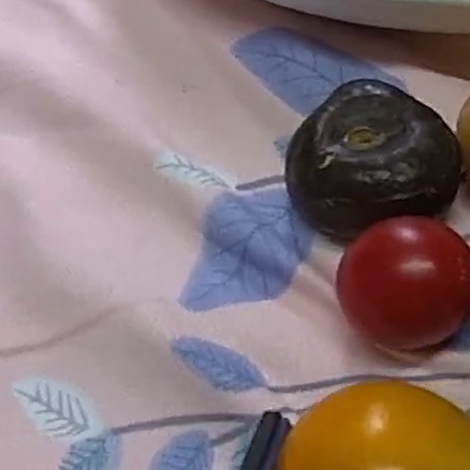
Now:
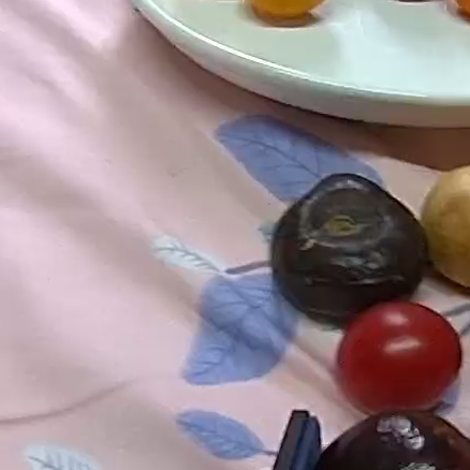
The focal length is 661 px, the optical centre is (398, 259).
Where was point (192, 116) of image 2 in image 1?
[208, 32]
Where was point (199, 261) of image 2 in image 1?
[206, 177]
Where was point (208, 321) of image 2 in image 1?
[213, 241]
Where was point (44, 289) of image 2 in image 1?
[42, 213]
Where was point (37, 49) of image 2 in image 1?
out of view
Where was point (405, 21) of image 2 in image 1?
out of view
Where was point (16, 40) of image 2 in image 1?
out of view
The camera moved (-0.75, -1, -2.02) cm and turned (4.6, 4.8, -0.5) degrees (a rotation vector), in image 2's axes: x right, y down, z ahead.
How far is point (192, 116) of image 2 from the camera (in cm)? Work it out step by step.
In image 1: (208, 32)
Lens distortion: too large to triangulate
Depth by eye ~ 24.3 cm
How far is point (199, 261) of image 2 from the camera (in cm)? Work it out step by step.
In image 1: (206, 177)
Lens distortion: too large to triangulate
Depth by eye ~ 19.7 cm
